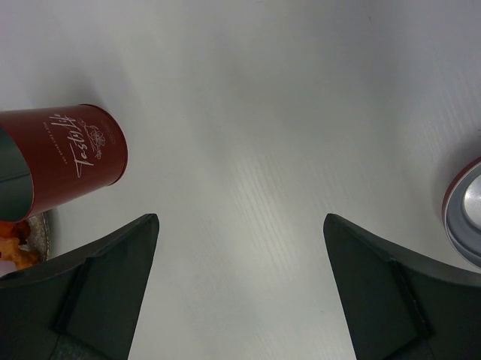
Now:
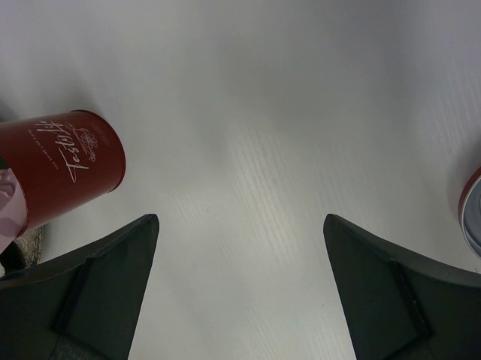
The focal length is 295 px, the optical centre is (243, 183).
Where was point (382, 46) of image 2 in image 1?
[365, 68]
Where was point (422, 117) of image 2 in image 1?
[405, 130]
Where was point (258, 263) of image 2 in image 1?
[260, 272]
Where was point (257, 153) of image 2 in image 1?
[255, 167]
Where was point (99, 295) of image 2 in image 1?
on the gripper
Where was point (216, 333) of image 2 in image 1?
[220, 344]
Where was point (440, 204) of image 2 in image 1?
[427, 209]
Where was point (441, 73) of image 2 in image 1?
[418, 90]
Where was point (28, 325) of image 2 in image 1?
on the gripper
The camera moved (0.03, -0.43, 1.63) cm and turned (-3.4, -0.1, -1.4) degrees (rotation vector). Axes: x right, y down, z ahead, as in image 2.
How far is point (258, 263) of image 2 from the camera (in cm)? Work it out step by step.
Match in image 1: (260, 272)
Lens distortion: small
Without the rotation = (260, 272) rotated by (3.4, 0.1, 1.4) degrees = (258, 254)
Shift in y = 254 − 263 = -9 px, too small to triangulate
Depth by eye ≈ 26.9 cm
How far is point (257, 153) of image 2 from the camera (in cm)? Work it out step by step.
Match in image 1: (255, 167)
Lens distortion: small
Without the rotation = (255, 167) rotated by (3.4, 0.1, 1.4) degrees = (256, 150)
Shift in y = 150 − 153 = -3 px, too small to triangulate
Depth by eye ≈ 23.4 cm
